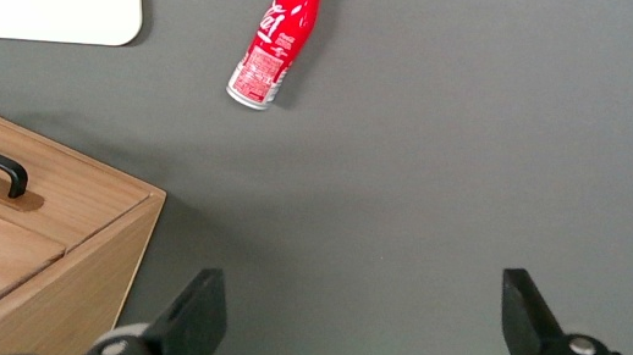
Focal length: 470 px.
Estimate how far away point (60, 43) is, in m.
0.56
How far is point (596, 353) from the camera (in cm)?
9.2
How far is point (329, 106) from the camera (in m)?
0.57
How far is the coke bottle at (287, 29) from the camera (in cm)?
49.0
